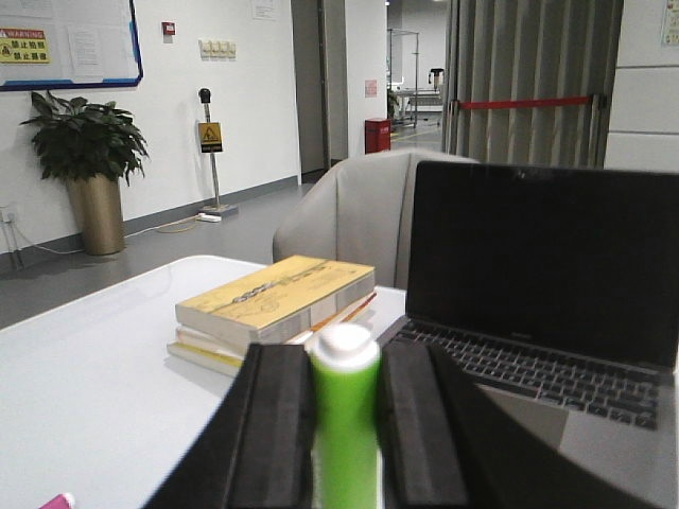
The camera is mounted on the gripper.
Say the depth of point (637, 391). 50.6cm
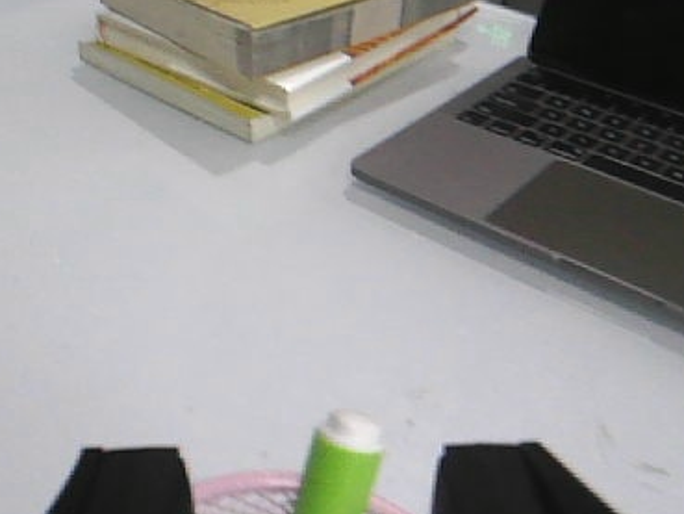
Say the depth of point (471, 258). 45.0cm
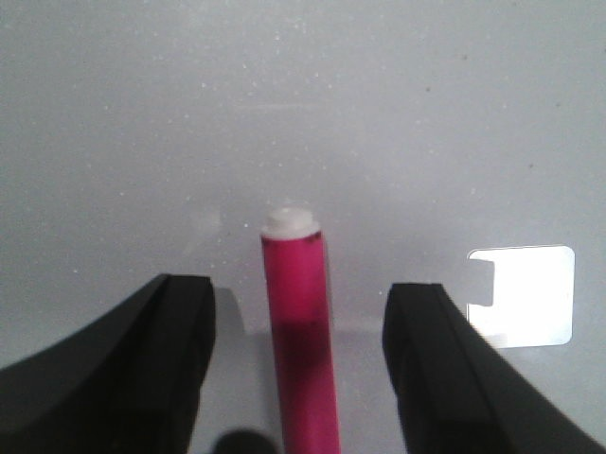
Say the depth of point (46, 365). 7.3cm
